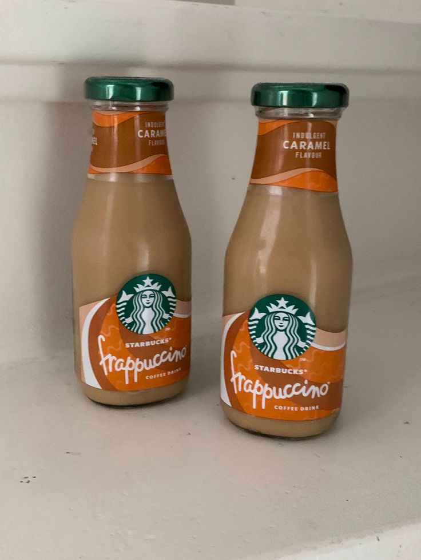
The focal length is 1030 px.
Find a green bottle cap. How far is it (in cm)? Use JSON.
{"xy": [300, 95], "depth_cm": 47.0}
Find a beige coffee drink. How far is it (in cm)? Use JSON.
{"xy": [289, 272], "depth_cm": 49.4}
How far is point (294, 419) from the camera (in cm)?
50.6
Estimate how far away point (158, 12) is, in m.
0.57
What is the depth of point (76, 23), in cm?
55.4
